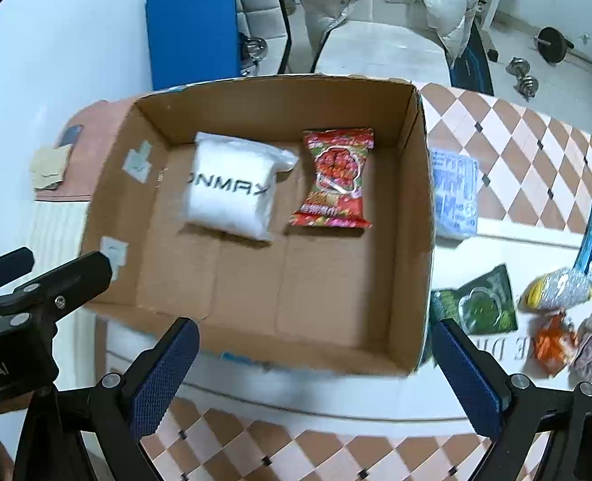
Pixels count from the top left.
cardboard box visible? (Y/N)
Y

